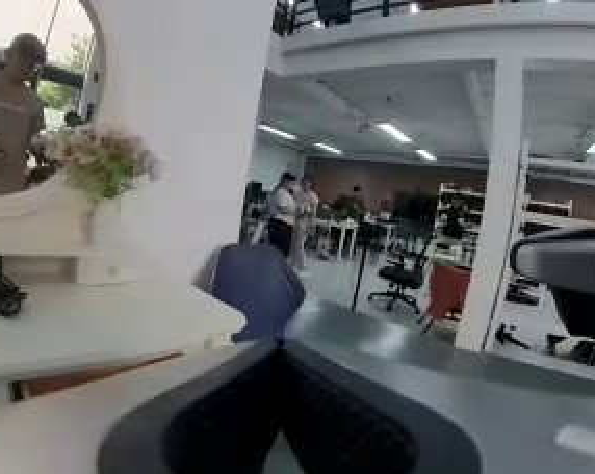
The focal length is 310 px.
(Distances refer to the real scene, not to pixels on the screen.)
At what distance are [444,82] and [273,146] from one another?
262.5 cm

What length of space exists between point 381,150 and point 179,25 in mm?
5069

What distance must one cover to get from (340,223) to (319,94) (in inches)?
89.01

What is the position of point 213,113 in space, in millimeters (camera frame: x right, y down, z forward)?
(-295, -433, 1021)

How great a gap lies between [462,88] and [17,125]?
4.050 metres

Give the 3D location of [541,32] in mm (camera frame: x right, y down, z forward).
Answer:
(1937, -1506, 1802)

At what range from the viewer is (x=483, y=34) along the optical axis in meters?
2.084

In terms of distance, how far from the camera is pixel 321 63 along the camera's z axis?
9.909 feet

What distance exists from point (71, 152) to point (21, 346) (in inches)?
16.30

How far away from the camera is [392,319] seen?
11.668 feet

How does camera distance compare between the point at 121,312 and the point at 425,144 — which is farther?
the point at 425,144

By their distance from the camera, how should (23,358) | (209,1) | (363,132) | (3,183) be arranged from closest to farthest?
1. (23,358)
2. (3,183)
3. (209,1)
4. (363,132)

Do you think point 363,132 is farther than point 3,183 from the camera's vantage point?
Yes

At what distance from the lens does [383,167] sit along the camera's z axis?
5.687 m

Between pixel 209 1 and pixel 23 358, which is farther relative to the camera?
pixel 209 1

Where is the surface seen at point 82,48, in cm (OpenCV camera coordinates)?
(-55.0, -47.1, 61.0)

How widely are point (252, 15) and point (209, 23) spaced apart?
0.257 metres

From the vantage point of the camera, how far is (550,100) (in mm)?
2734

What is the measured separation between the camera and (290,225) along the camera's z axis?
3.970m

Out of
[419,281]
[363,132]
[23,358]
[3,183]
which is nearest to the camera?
[23,358]

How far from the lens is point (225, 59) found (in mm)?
1001

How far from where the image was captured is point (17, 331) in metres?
0.413

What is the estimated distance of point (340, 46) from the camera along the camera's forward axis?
287.4 centimetres
